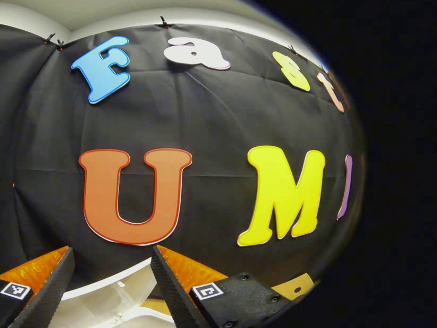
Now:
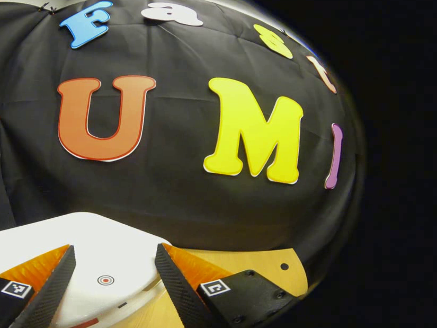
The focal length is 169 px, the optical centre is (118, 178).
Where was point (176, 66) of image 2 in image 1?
[211, 134]
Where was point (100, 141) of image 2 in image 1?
[132, 226]
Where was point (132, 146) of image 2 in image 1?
[167, 232]
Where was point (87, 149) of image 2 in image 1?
[119, 234]
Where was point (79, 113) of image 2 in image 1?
[108, 193]
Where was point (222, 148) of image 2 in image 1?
[256, 222]
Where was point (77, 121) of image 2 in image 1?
[105, 203]
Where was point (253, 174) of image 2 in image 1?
[280, 237]
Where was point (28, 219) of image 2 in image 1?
hidden
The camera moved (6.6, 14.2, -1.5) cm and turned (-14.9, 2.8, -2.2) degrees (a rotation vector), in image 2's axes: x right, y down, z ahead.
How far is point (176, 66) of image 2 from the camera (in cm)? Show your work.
In image 1: (211, 134)
Lens distortion: too large to triangulate
Depth by eye ≈ 35.5 cm
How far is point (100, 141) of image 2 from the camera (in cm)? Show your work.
In image 1: (132, 226)
Lens distortion: too large to triangulate
Depth by eye ≈ 46.6 cm
